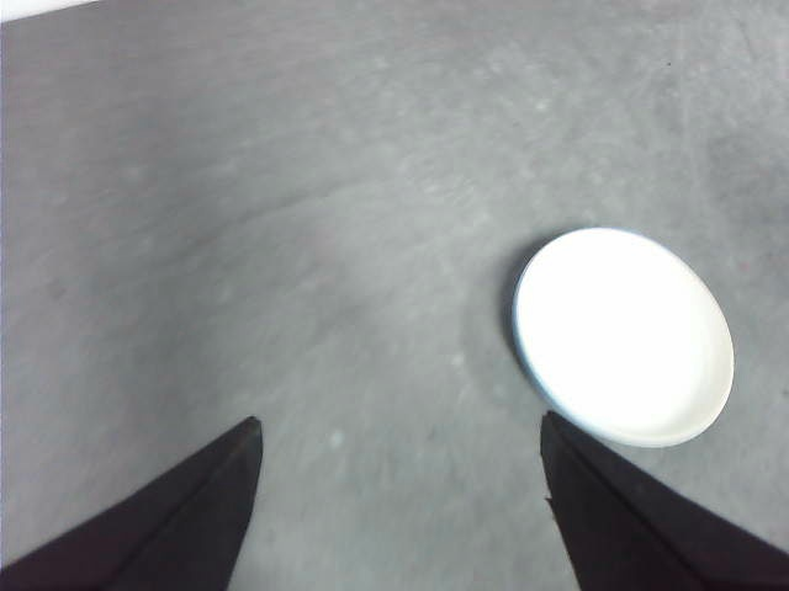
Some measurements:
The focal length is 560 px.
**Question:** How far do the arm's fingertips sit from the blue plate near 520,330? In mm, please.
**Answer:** Looks like 379mm.

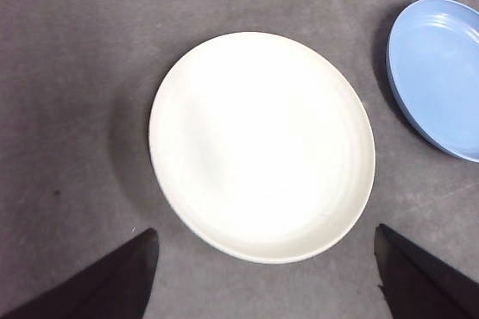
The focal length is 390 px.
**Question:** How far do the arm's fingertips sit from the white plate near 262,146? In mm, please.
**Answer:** Looks like 229mm.

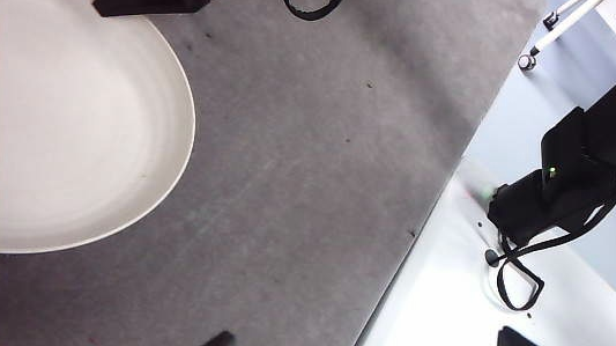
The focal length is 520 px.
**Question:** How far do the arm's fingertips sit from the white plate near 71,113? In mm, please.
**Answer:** Looks like 307mm.

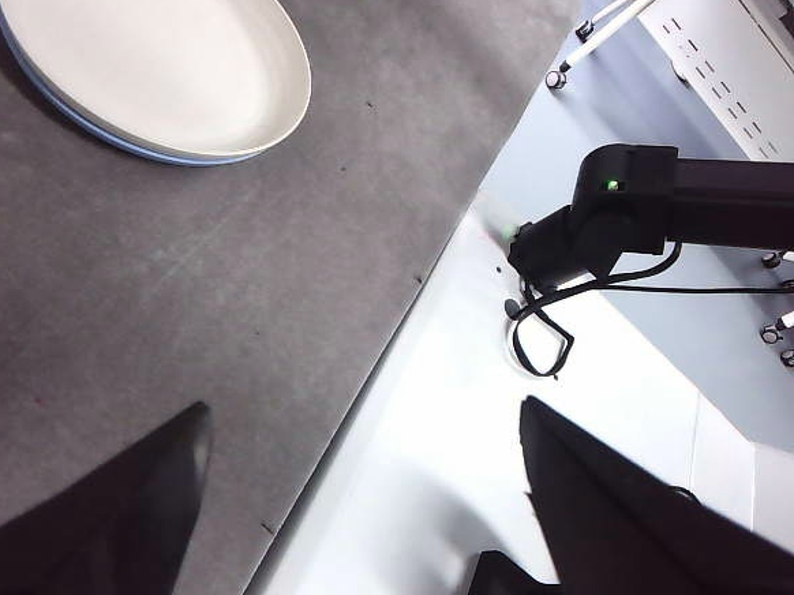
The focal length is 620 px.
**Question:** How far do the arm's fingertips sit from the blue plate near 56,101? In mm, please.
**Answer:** Looks like 318mm.

